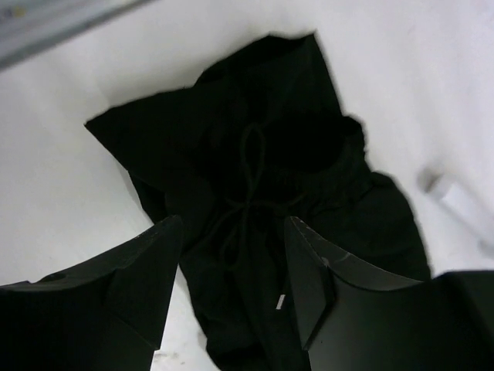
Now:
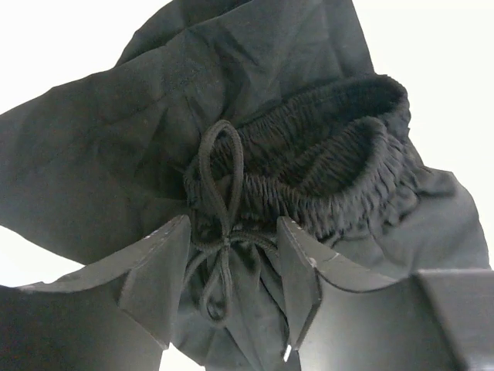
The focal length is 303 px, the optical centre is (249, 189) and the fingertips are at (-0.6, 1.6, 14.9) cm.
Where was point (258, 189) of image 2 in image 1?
[273, 168]
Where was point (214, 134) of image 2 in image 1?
[248, 130]
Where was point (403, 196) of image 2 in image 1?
[362, 183]
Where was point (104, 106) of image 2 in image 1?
[181, 109]
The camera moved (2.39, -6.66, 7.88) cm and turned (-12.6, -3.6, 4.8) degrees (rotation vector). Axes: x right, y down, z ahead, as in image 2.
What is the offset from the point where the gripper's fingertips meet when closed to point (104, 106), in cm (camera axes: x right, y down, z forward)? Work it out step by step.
In image 1: (181, 109)
Lens distortion: small
With the camera's turn undone = (181, 109) rotated by (12.6, 3.6, -4.8) degrees = (186, 40)
Disparity in x = 186 - 104 = 82 px
Pixels from centre = 186 - 249 = -63 px
Depth = (focal length * move right - pixels from centre * move ahead) / disparity = (303 * 2.39 - (-63) * 7.88) / 82 = (724.17 - (-496.44)) / 82 = 1220.61 / 82 = 14.9 cm
Right of the camera = (x - centre x) * depth / focal length = (104 - 249) * 14.9 / 303 = -7.1 cm
Down from the camera = (y - centre y) * depth / focal length = (106 - 189) * 14.9 / 303 = -4.1 cm
Offset = (right, down, depth) - fingertips = (-7.1, -4.1, 14.9) - (-0.6, 1.6, 14.9) = (-6.5, -5.7, 0.0) cm
Would closing now pinch that exact spot? no
